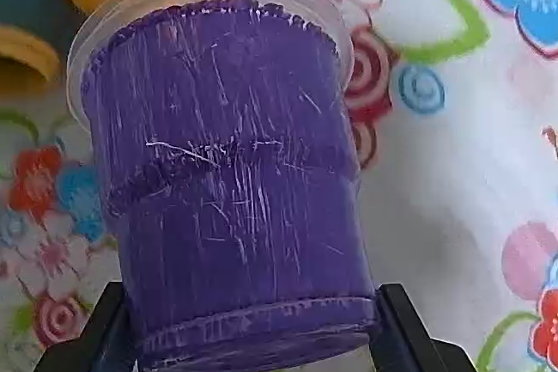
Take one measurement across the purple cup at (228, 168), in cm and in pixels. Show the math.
Actual size ≈ 5.3 cm
Opposite edges: (101, 190), (354, 148)
Apparent size = sqrt((354 - 101)^2 + (190 - 148)^2) = 256 px
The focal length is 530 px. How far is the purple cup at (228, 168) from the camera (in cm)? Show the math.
Distance = focal length * actual size / apparent size = 530 * 5.3 / 256 = 11.0 cm
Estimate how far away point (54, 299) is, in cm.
23.9
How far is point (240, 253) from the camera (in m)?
0.09
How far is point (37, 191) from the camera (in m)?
0.26
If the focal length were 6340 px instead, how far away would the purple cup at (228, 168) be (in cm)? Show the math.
Distance = focal length * actual size / apparent size = 6340 * 5.3 / 256 = 131.3 cm
